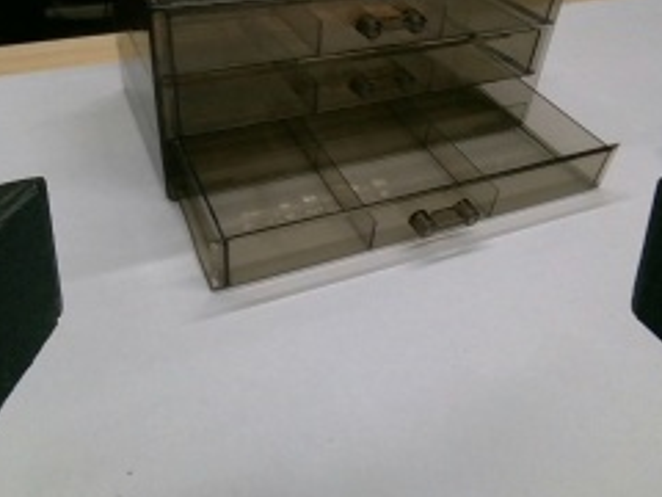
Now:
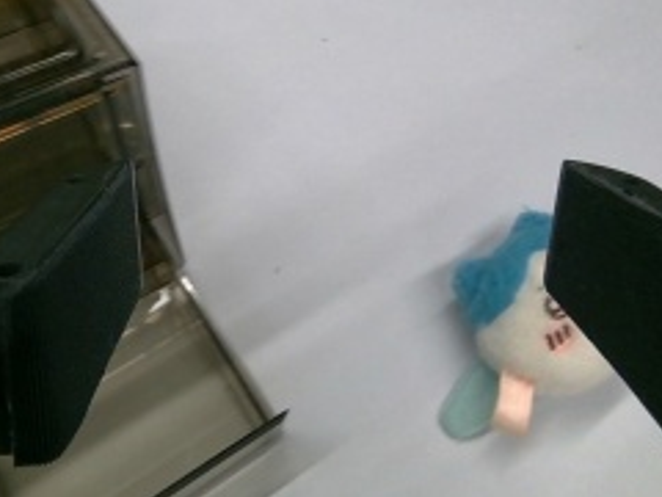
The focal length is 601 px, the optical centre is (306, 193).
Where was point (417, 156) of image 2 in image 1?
[649, 105]
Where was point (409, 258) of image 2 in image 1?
[656, 140]
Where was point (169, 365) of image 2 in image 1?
[529, 157]
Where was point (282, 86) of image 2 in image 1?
[558, 70]
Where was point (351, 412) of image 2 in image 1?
[638, 187]
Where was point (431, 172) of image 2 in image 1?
[660, 112]
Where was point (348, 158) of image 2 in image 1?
[607, 101]
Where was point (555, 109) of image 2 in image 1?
out of view
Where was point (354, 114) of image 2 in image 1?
[605, 85]
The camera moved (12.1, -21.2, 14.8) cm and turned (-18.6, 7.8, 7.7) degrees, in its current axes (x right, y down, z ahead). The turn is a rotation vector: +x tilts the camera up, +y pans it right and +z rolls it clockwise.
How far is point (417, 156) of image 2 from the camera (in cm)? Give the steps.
Same point in image 1: (649, 105)
Lens distortion: small
With the camera's turn undone = (649, 105) rotated by (18.6, -7.8, -7.7) degrees = (551, -142)
Disparity in y = -142 - 156 = -298 px
Pixels from centre = -142 - 193 = -335 px
Depth = (focal length × move down - pixels from centre × move ahead) / disparity = (601 × (-21.2) - (-335) × 14.8) / (-298) = (-12741.2 - (-4958)) / (-298) = -7783.2 / (-298) = 26.1 cm
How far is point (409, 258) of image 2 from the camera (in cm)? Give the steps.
Same point in image 1: (656, 140)
Lens distortion: small
With the camera's turn undone = (656, 140) rotated by (18.6, -7.8, -7.7) degrees = (557, -103)
Disparity in y = -103 - 258 = -361 px
Pixels from centre = -103 - 193 = -296 px
Depth = (focal length × move down - pixels from centre × move ahead) / disparity = (601 × (-21.2) - (-296) × 14.8) / (-361) = (-12741.2 - (-4380.8)) / (-361) = -8360.4 / (-361) = 23.2 cm
